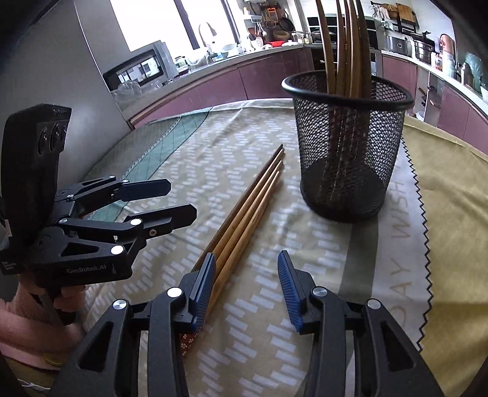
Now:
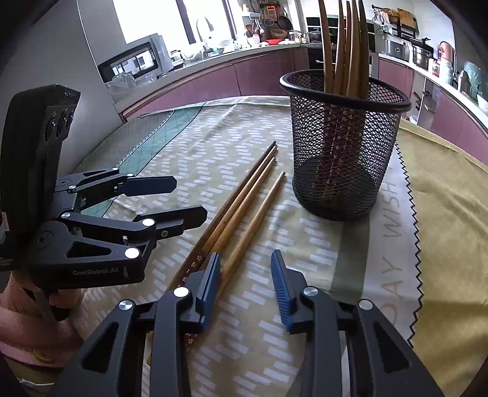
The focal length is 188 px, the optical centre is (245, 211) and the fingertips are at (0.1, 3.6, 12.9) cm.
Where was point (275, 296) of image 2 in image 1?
[284, 300]
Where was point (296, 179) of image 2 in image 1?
[303, 182]
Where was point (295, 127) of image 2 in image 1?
[299, 129]
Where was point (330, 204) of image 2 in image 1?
[338, 206]
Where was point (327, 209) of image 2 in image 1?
[335, 211]
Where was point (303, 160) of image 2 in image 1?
[309, 162]
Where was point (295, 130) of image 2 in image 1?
[300, 133]
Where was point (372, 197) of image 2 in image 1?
[380, 197]
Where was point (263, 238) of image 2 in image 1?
[271, 242]
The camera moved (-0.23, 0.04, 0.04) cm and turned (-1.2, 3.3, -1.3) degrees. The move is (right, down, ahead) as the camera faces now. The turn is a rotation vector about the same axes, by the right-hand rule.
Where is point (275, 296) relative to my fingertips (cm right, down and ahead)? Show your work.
In image 1: (284, 300)
Lens distortion: small
Without the rotation = (284, 300) rotated by (1.2, -3.3, 1.3) degrees = (271, 295)
Parallax in x = 271 - 275 = -4 px, too small to triangulate
Estimated depth ≈ 11.0 cm
Right of the camera ≈ 2.0 cm
Down from the camera ≈ 5.5 cm
From the fingertips = (right, down, depth) - fingertips = (2.0, 5.5, 11.0) - (0.1, 3.6, 12.9) = (1.9, 1.9, -1.9) cm
Would the fingertips close on that exact spot? maybe
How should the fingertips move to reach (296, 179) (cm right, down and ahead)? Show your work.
In image 1: (303, 182)
Lens distortion: small
Without the rotation = (303, 182) rotated by (1.2, -3.3, 1.3) degrees = (292, 180)
Parallax in x = 292 - 296 = -4 px, too small to triangulate
Estimated depth ≈ 14.9 cm
Right of the camera ≈ 4.2 cm
Down from the camera ≈ -2.6 cm
From the fingertips = (right, down, depth) - fingertips = (4.2, -2.6, 14.9) - (0.1, 3.6, 12.9) = (4.1, -6.2, 2.0) cm
Would the fingertips close on that exact spot? no
